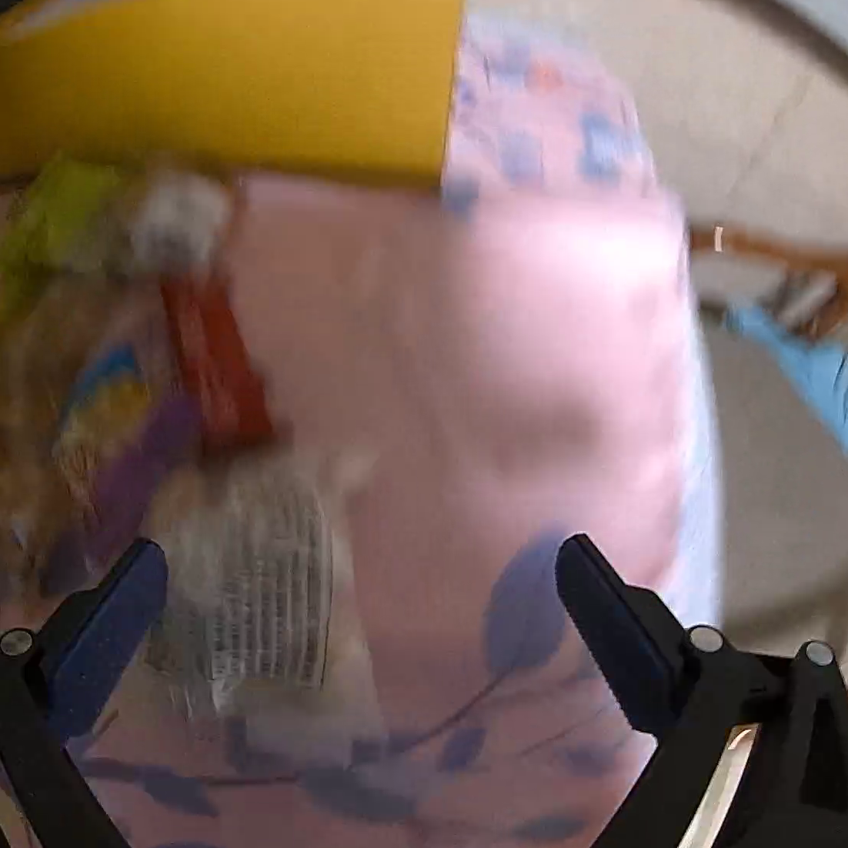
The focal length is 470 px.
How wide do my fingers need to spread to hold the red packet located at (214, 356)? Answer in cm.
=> 2.5 centimeters
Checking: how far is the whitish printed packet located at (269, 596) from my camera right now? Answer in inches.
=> 4.2 inches
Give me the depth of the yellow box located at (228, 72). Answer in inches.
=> 6.0 inches
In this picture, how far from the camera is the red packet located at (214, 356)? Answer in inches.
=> 6.2 inches
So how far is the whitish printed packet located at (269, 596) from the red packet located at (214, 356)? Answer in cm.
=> 8.6 centimeters
